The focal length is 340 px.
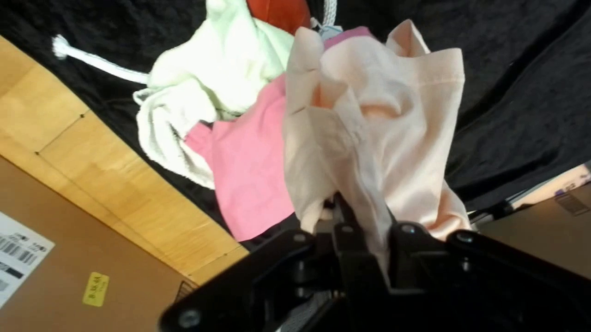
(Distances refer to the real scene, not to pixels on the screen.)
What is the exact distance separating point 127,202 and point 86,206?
69mm

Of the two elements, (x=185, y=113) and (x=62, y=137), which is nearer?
(x=185, y=113)

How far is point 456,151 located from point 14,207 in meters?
0.616

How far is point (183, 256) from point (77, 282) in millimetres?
163

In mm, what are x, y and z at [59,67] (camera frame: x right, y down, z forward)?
(-298, -127, 426)

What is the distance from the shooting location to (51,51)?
0.418 metres

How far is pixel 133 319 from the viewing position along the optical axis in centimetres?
49.2

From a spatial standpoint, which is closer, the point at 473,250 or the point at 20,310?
the point at 473,250

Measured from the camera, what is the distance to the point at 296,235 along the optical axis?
0.119 meters

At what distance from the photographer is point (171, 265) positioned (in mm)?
601

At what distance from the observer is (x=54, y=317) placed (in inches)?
16.38

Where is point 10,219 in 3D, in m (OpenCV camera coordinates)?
(-0.378, 0.068, 0.448)

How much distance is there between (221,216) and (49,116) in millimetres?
274

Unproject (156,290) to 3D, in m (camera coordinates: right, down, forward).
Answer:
(-0.228, 0.199, 0.552)

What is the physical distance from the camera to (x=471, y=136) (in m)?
0.469

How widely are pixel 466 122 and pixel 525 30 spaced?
0.123 meters

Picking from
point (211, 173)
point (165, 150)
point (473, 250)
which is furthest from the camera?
point (211, 173)

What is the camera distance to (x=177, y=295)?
0.576m

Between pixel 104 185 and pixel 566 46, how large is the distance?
0.654m

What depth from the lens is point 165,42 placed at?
1.347ft

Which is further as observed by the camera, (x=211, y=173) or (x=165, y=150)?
(x=211, y=173)

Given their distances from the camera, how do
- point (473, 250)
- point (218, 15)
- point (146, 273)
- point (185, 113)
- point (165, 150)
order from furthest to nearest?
point (146, 273) → point (165, 150) → point (185, 113) → point (218, 15) → point (473, 250)

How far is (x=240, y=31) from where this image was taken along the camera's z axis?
1.101ft
